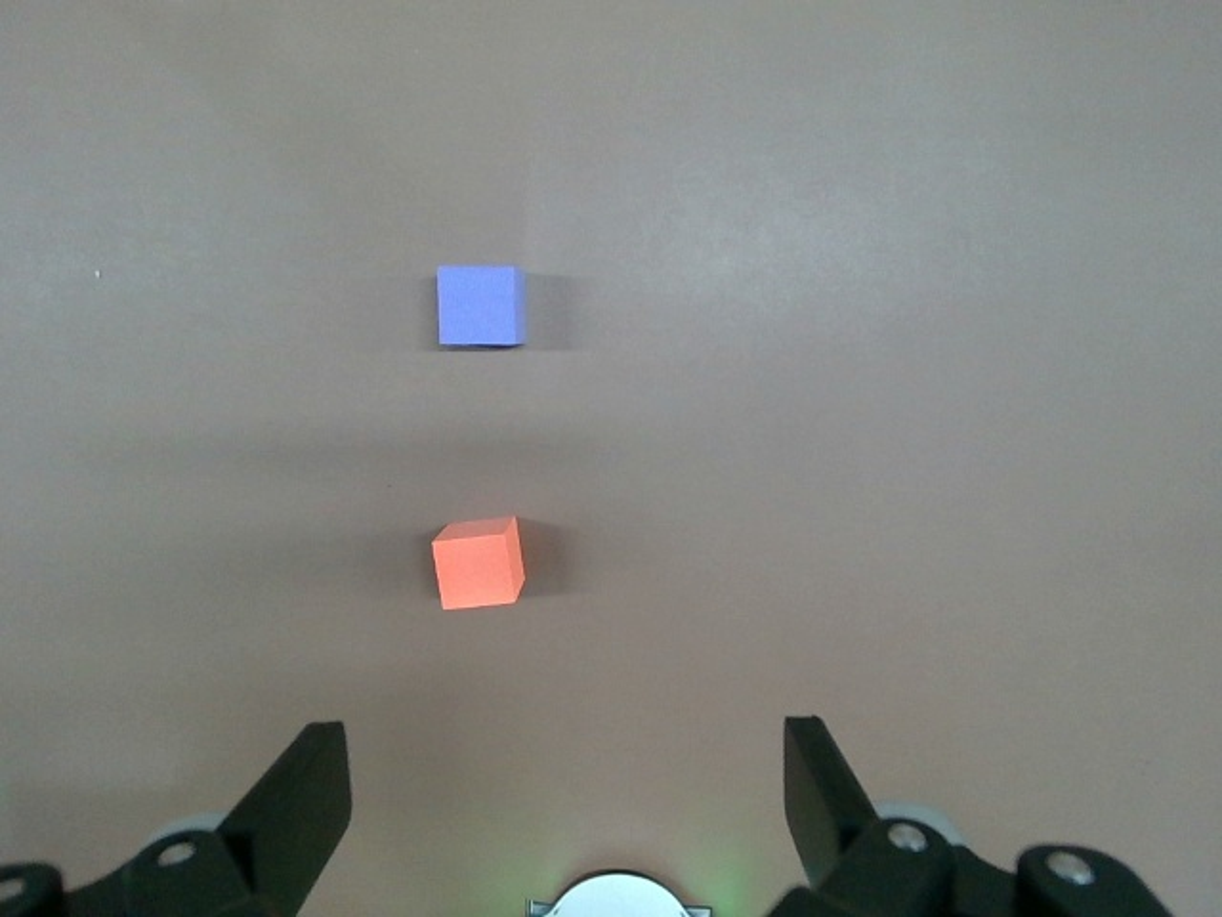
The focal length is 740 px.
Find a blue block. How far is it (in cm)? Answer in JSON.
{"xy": [482, 297], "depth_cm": 56.5}
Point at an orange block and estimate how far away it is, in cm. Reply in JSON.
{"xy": [478, 554], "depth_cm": 60.6}
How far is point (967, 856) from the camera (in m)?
0.104
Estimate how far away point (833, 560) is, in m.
0.666
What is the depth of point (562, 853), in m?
0.732
